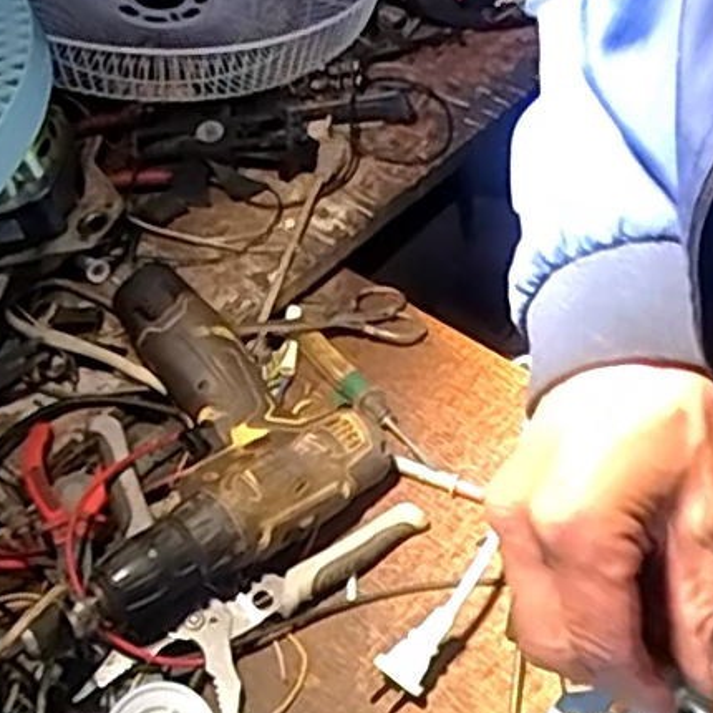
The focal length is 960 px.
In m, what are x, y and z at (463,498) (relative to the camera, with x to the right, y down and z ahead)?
(0.063, 0.083, 0.558)

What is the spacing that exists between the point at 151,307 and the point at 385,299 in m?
0.183

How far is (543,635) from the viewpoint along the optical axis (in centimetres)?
31.2

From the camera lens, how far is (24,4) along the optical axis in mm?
613

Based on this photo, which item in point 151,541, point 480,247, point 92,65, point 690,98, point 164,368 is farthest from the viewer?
point 480,247

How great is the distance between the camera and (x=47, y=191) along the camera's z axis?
633 millimetres

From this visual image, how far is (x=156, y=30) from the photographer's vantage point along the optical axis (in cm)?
84.7

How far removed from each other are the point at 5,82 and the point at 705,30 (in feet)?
1.443

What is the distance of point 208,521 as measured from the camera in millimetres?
481

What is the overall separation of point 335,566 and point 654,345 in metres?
0.259

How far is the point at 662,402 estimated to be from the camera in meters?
0.304

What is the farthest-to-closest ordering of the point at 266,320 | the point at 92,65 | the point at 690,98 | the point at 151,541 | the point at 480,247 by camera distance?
the point at 480,247, the point at 92,65, the point at 266,320, the point at 151,541, the point at 690,98

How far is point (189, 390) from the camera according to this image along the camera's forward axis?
22.05 inches

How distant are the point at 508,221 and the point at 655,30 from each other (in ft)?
4.008

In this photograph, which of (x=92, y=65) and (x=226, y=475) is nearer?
(x=226, y=475)

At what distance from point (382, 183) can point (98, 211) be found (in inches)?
8.38

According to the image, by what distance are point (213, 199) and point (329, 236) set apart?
10.7cm

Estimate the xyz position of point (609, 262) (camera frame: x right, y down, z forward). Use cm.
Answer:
(8.7, -3.2, 33.1)

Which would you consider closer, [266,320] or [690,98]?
[690,98]

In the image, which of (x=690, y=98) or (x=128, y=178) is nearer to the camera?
(x=690, y=98)

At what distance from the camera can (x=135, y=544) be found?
0.468m

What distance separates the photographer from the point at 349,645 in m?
0.498

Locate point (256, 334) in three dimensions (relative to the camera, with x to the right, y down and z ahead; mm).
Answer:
(-67, -15, 644)
